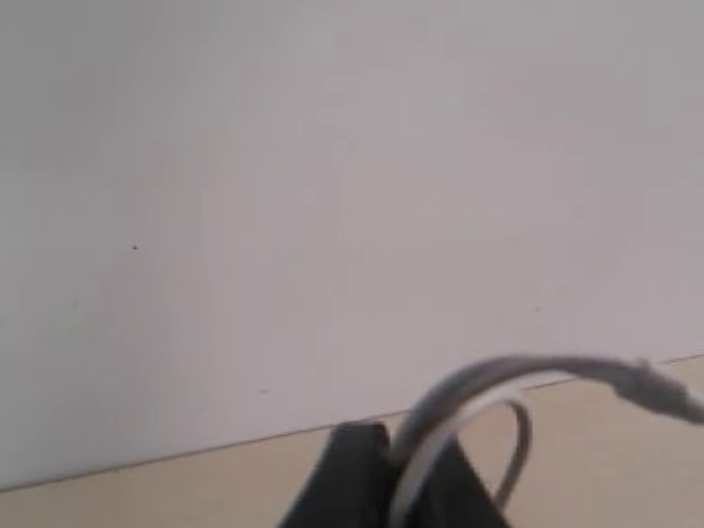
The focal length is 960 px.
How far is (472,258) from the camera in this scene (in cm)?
63.1

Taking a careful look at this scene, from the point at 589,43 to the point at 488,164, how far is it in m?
0.093

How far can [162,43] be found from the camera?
17.66 inches

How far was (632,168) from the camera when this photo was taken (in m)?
0.646

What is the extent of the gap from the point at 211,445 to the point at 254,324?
0.325 ft

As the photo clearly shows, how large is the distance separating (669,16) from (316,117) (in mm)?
233

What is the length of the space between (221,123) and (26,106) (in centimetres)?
9.3

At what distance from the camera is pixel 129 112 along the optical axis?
463 mm

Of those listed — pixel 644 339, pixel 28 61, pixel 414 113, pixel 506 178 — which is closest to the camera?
pixel 28 61

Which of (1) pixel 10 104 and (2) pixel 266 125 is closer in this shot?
(1) pixel 10 104

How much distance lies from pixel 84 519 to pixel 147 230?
0.595 feet

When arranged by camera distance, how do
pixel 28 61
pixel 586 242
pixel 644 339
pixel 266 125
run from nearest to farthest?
pixel 28 61, pixel 266 125, pixel 586 242, pixel 644 339

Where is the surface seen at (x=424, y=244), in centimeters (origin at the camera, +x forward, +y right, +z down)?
(60.3, 4.6, -1.2)

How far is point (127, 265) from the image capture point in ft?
1.700

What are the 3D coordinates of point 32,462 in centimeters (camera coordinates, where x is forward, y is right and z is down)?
(57.5, -18.6, 11.6)

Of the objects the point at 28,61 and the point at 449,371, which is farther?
the point at 449,371

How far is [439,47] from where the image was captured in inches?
20.30

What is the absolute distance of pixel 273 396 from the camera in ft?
2.065

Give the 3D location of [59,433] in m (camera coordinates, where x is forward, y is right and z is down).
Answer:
(0.570, -0.169, 0.098)

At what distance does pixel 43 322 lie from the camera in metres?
0.517

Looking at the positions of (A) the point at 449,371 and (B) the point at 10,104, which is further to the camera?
(A) the point at 449,371

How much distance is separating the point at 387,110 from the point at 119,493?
0.918 feet

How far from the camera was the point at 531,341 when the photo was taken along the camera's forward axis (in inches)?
28.24
